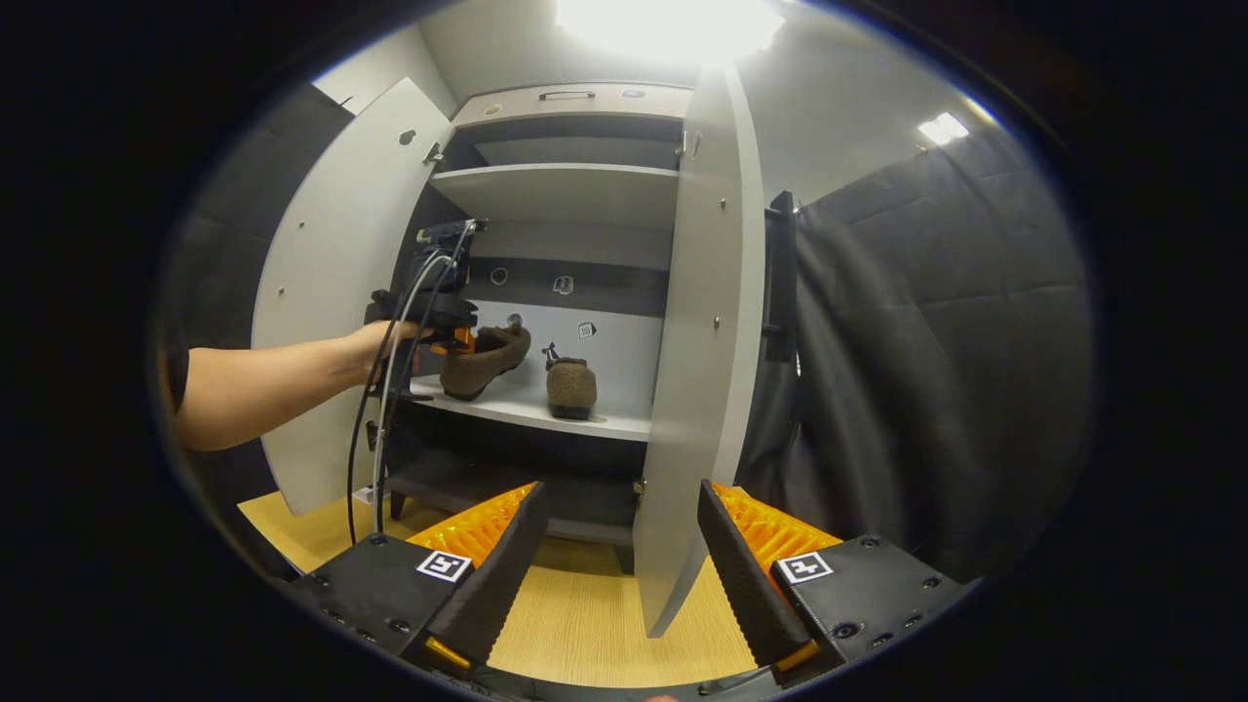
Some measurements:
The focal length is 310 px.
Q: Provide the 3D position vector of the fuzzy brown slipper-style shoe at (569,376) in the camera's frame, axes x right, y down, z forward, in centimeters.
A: (-7.8, 3.0, 44.1)
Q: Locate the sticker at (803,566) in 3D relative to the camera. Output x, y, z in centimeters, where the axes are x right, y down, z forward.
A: (5.2, 6.9, 6.0)
